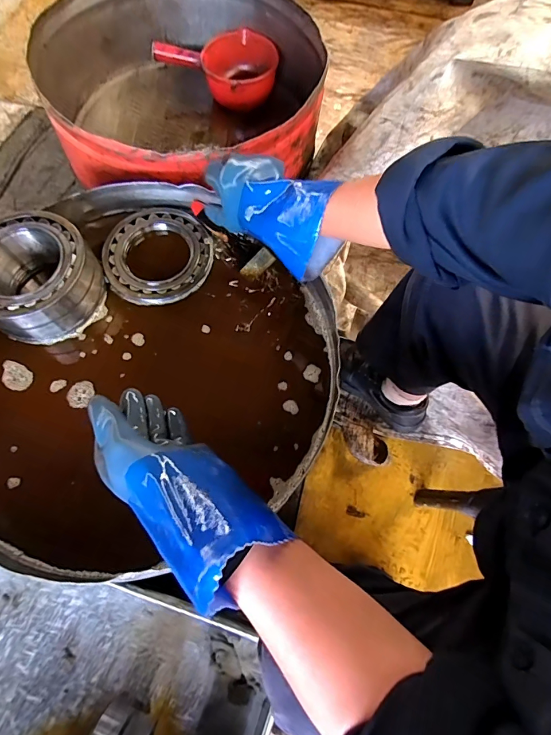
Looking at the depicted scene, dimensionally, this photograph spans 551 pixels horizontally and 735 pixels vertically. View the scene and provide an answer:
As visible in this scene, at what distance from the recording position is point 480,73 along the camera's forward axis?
0.655m

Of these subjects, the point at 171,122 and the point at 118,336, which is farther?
the point at 171,122

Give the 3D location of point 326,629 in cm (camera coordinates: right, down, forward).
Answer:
(3.3, 17.3, 26.3)

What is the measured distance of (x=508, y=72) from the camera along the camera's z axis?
63.5 centimetres

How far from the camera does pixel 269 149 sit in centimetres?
69.3

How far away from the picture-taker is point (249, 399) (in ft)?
1.806

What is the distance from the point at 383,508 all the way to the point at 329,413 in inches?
14.58

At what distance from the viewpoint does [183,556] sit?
0.246 meters

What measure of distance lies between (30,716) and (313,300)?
0.736 meters

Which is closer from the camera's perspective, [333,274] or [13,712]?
[13,712]

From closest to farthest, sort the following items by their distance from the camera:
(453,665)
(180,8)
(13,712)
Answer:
(453,665) → (13,712) → (180,8)

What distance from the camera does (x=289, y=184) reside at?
454 millimetres

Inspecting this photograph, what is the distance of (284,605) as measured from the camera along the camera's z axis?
269 mm

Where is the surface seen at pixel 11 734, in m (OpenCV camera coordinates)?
(-0.372, 0.515, 0.546)

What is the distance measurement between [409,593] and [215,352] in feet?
1.236

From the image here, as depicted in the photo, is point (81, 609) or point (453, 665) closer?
point (453, 665)

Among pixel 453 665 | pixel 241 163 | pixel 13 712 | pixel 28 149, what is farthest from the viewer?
pixel 28 149

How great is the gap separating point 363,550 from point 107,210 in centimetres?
79.2

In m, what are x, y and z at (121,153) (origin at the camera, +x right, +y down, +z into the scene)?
(-0.260, -0.360, 0.635)

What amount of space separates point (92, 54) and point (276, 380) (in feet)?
2.946

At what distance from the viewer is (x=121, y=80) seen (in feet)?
3.045

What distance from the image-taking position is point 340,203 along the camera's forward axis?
40.1 cm

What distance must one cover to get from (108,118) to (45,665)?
108.3 cm
